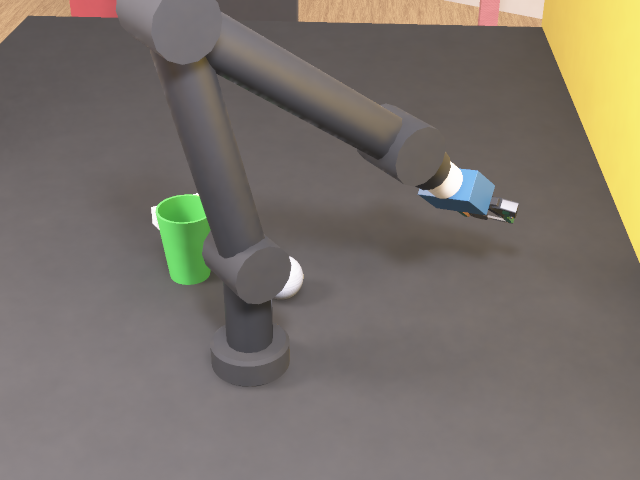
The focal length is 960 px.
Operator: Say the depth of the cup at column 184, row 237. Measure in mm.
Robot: 1174 mm.
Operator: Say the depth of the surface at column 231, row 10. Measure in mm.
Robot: 2696 mm.
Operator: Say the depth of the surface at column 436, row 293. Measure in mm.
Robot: 1206 mm.
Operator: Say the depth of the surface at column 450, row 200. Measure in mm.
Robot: 1118 mm.
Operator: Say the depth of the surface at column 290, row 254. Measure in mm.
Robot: 1283 mm.
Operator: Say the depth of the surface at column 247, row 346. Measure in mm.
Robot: 1041 mm.
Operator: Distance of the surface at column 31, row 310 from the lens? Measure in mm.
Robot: 1172 mm.
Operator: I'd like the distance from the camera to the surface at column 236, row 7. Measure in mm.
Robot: 2690 mm.
